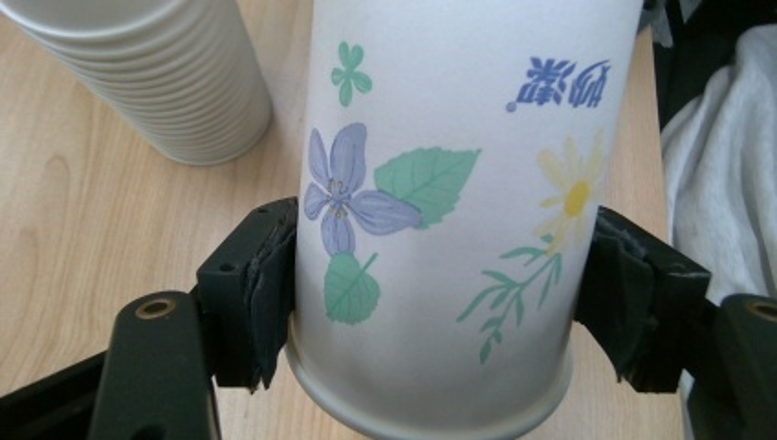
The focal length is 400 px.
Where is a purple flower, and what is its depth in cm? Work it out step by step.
Pixel: (383, 215)
Opposite edges: (314, 129), (375, 233)
Size in pixels = sqrt((375 - 314)^2 + (233 - 129)^2) = 121 px
Real size ≈ 2.2 cm
Distance = focal length * real size / size in pixels = 400 * 2.2 / 121 = 7.3 cm
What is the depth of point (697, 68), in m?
0.29
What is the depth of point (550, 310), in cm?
7.5
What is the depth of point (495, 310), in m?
0.07
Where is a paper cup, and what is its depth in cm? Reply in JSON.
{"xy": [464, 90], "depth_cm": 5.8}
